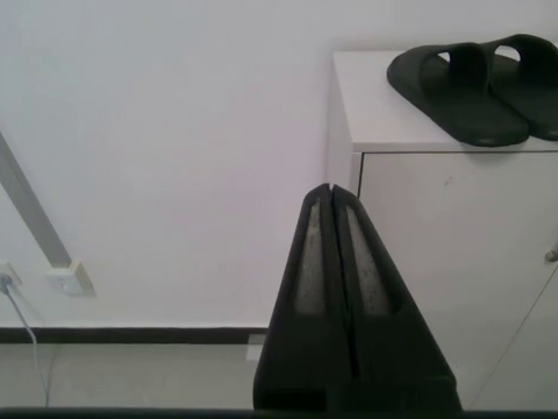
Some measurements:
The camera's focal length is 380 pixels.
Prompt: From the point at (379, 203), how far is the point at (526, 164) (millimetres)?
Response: 129 mm

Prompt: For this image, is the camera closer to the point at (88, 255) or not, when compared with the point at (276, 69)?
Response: No

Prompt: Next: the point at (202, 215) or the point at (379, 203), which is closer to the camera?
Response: The point at (379, 203)

